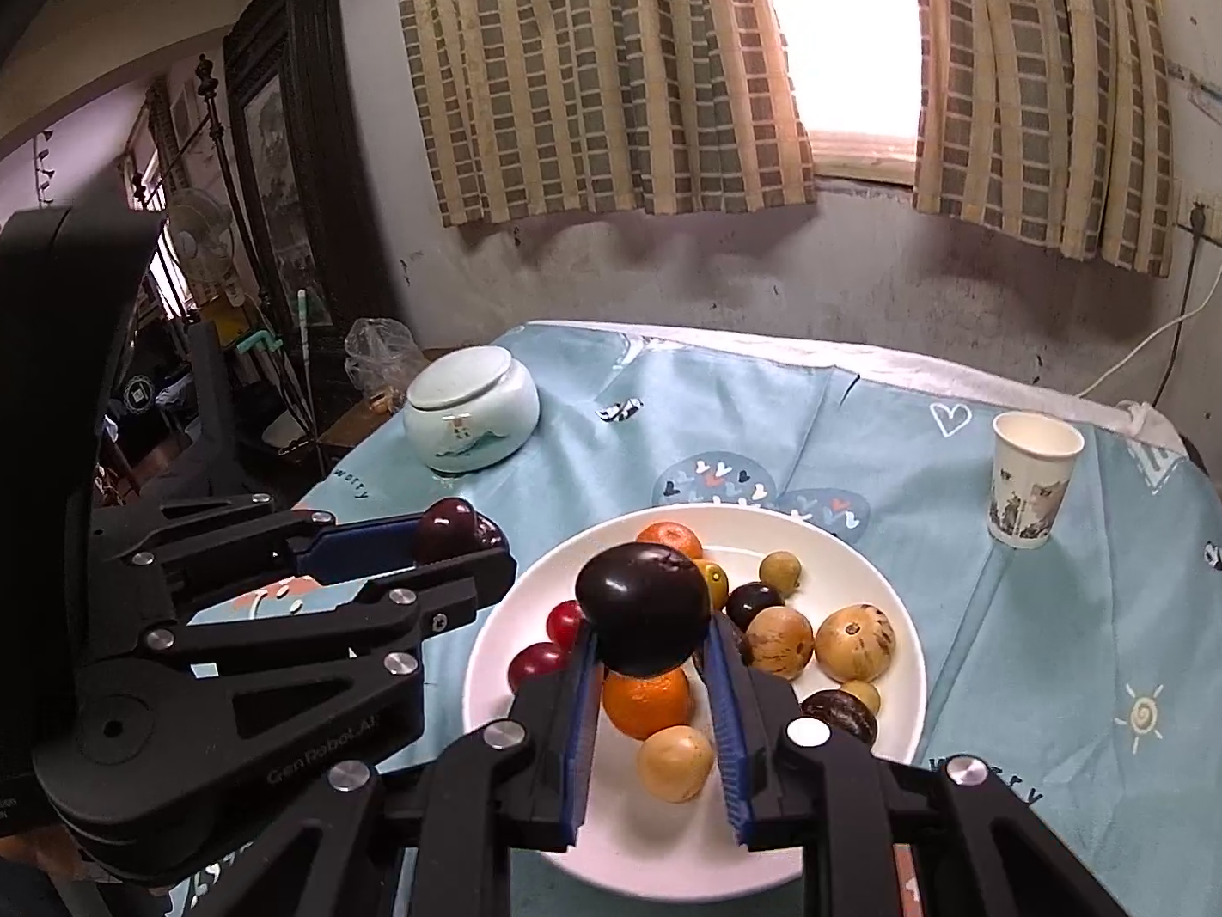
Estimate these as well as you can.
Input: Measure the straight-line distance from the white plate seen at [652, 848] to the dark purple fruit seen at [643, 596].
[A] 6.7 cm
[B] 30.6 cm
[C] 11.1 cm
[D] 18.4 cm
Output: [D] 18.4 cm
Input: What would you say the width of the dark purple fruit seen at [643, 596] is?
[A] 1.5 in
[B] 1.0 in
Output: [B] 1.0 in
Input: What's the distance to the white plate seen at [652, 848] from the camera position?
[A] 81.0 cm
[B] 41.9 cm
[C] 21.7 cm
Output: [C] 21.7 cm
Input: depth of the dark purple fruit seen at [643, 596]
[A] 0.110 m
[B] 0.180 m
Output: [A] 0.110 m
